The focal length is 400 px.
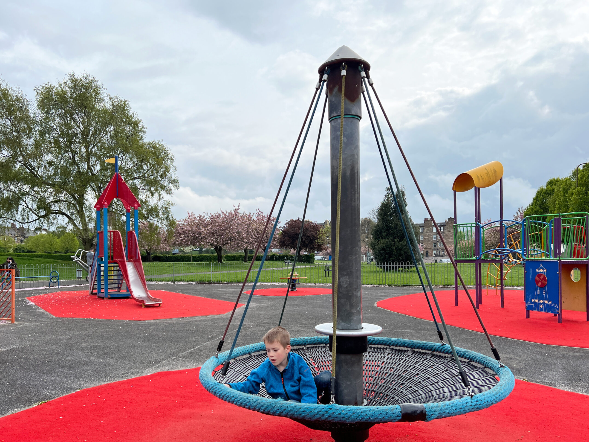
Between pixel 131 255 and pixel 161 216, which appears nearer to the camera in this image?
pixel 131 255

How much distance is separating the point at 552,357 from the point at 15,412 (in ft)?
23.5

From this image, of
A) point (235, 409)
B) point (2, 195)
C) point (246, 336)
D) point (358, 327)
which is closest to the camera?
point (358, 327)

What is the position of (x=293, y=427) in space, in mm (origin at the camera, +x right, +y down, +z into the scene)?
(-7, 1870, 3672)

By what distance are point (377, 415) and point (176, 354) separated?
521 cm

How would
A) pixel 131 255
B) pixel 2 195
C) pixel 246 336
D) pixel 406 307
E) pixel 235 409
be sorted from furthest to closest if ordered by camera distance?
pixel 2 195 > pixel 131 255 > pixel 406 307 > pixel 246 336 > pixel 235 409

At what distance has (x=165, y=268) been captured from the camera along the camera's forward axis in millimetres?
34812

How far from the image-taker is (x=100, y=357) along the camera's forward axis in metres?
6.33

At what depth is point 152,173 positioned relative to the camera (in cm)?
3344

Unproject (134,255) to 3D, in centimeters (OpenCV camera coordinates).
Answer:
(-609, 131, 1539)

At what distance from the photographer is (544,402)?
4230 mm

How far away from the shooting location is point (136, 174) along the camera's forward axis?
109 feet

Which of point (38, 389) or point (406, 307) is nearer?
point (38, 389)

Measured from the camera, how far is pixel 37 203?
29.7m

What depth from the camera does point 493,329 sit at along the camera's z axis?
28.2 feet

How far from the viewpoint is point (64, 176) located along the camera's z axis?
30.2 m

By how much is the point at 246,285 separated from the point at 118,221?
1687 cm

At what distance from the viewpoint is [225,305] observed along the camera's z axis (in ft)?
43.2

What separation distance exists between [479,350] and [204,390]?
4543 millimetres

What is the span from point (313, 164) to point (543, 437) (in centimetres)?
301

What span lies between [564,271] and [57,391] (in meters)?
11.4

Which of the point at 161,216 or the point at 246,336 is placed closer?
the point at 246,336

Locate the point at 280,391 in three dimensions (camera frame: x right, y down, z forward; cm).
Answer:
(-10, 122, 290)
